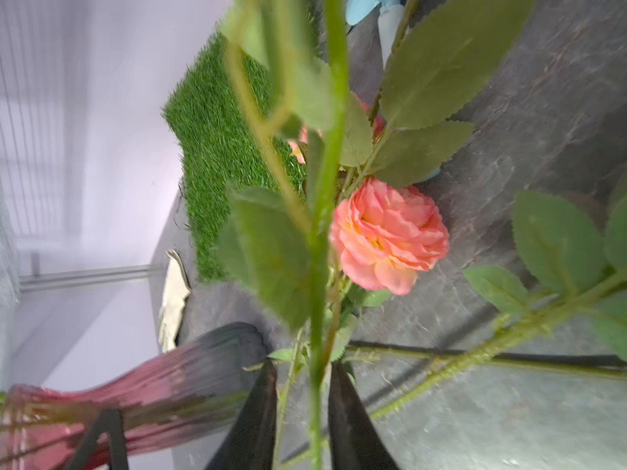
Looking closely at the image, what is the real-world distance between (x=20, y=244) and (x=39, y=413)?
0.618 meters

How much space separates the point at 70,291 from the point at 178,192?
0.488 m

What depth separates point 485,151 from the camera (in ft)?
0.510

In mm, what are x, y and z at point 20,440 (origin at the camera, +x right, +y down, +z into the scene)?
(-204, 133, 173)

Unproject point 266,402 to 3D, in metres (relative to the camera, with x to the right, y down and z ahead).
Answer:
(-0.013, 0.044, 0.074)

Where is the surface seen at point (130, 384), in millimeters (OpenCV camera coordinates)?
(-175, 133, 243)

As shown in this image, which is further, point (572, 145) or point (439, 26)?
point (572, 145)

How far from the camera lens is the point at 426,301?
183 mm

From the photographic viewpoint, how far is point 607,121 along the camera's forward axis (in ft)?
0.404

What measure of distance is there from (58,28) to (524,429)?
572 millimetres

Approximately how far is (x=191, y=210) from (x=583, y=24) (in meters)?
0.462

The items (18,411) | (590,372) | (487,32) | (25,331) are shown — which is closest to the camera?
(487,32)

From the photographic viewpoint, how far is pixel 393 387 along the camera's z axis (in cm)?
20.2

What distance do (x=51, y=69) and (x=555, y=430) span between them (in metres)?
0.603

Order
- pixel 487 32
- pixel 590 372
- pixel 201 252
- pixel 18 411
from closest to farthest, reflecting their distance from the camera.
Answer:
pixel 487 32
pixel 590 372
pixel 18 411
pixel 201 252

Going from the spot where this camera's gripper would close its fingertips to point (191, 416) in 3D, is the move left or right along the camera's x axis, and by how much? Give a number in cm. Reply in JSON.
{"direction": "left", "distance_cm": 11.2}

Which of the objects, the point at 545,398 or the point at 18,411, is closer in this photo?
the point at 545,398

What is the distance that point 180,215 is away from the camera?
1.797 ft

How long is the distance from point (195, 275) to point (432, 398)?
0.433m

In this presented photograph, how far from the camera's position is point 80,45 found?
32.8 centimetres

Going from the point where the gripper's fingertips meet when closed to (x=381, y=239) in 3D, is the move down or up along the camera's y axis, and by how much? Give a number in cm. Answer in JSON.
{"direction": "up", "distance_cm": 4.7}

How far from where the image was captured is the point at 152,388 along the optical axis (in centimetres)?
24.5

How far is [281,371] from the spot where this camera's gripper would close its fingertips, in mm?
225

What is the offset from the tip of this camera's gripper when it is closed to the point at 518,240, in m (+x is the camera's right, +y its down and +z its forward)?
(0.097, -0.047, 0.029)

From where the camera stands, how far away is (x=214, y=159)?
0.359 meters

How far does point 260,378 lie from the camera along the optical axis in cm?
8.5
